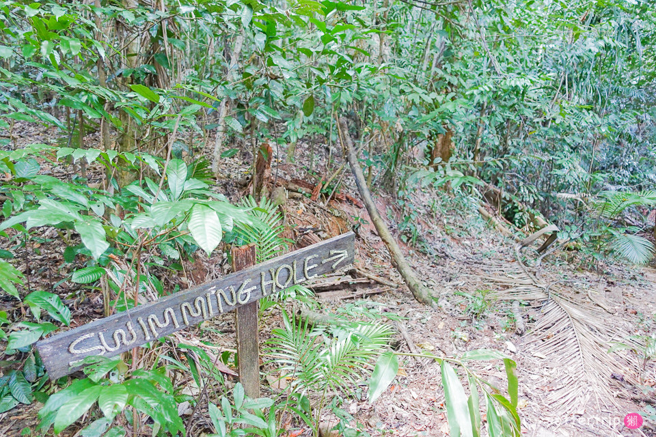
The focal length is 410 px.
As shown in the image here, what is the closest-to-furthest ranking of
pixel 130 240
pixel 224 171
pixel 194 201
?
pixel 194 201
pixel 130 240
pixel 224 171

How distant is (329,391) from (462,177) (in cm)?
223

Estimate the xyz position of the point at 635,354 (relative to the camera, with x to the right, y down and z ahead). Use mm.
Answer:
(2131, 946, 2820)

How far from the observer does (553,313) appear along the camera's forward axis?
3.24 meters

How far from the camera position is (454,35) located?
15.8 ft

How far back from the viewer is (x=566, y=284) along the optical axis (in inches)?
164

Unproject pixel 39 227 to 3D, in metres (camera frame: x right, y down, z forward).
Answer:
(-2.22, 0.07, 3.13)

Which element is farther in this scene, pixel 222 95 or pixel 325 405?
pixel 222 95

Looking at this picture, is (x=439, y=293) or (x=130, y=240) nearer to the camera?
(x=130, y=240)

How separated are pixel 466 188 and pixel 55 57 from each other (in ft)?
19.1

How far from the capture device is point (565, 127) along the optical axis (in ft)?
17.9

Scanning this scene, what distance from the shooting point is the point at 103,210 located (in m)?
1.40

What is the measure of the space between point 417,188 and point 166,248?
16.2 feet

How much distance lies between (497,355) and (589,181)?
5.65 m

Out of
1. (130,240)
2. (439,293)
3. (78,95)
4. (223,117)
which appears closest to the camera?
(130,240)

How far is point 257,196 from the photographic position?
155 inches

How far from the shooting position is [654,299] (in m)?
3.99

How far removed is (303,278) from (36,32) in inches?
63.8

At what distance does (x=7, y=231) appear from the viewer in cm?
294

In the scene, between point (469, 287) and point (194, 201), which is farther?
point (469, 287)

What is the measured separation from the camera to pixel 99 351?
137 cm

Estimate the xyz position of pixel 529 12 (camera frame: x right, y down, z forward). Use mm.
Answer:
(2693, -2748, 5422)

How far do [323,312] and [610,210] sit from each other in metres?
3.74
